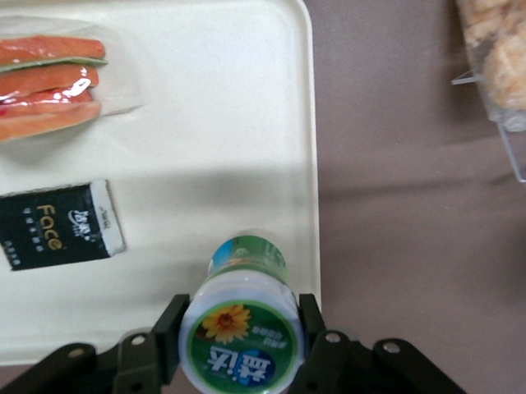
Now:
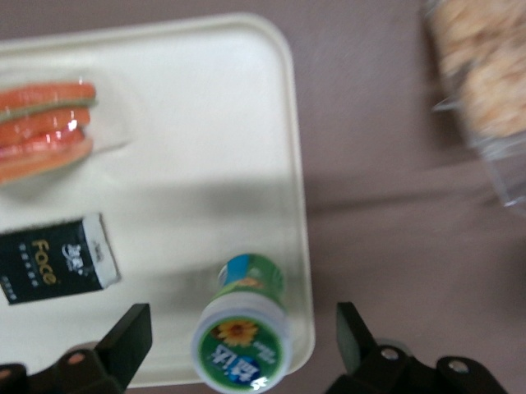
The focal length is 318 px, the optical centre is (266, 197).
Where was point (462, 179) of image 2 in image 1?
[475, 156]
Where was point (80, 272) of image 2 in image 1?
[87, 238]
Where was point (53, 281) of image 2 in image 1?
[59, 246]
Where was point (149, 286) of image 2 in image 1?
[155, 256]
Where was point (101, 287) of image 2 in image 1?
[107, 255]
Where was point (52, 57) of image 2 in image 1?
[58, 10]
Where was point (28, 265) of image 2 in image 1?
[32, 229]
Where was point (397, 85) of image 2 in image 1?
[417, 57]
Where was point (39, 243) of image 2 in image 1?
[45, 207]
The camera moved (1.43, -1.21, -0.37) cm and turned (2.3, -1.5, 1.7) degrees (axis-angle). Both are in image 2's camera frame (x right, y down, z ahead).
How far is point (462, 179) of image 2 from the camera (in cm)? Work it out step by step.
In image 1: (475, 156)
Lens distortion: small
With the camera's turn undone = (475, 156) rotated by (-2.3, 1.5, -1.7) degrees = (485, 162)
Shift in x = 485 - 462 = 23 px
Pixels from centre = 485 - 266 = 219 px
Depth = (focal length * move right - pixels from centre * move ahead) / shift = (318 * 1.43 - 219 * (-0.37)) / 23 = (454.74 - (-81.03)) / 23 = 535.77 / 23 = 23.3 cm
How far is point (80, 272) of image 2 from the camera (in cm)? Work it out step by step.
In image 1: (87, 238)
Lens distortion: small
With the camera's turn undone = (87, 238) rotated by (-2.3, 1.5, -1.7) degrees = (98, 256)
Shift in x = 98 - 80 = 18 px
Pixels from centre = 98 - 266 = -168 px
Depth = (focal length * move right - pixels from centre * move ahead) / shift = (318 * 1.43 - (-168) * (-0.37)) / 18 = (454.74 - 62.16) / 18 = 392.58 / 18 = 21.8 cm
